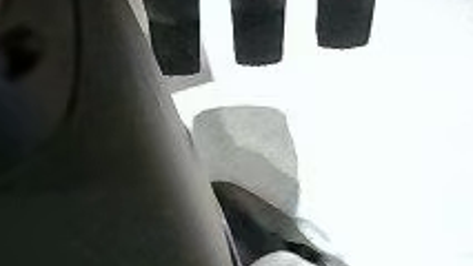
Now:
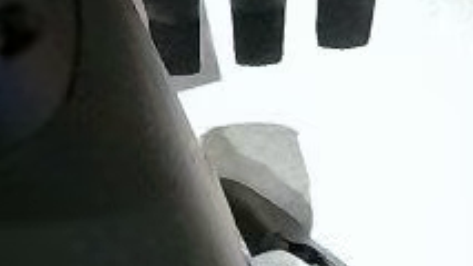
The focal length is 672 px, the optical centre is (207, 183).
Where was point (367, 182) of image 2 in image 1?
[363, 182]
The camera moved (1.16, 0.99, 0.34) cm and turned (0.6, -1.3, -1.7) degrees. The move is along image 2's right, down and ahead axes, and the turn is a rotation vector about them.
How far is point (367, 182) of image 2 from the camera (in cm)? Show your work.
In image 1: (363, 182)
Lens distortion: small
With the camera's turn undone = (363, 182) rotated by (-0.6, 1.3, 1.7) degrees = (379, 194)
Parallax in x = 379 - 367 = 12 px
Pixels from centre = 379 - 207 = 172 px
Depth = (focal length * move right - pixels from centre * move ahead) / parallax = (672 * 1.16 - 172 * 0.34) / 12 = (779.52 - 58.48) / 12 = 721.04 / 12 = 60.1 cm
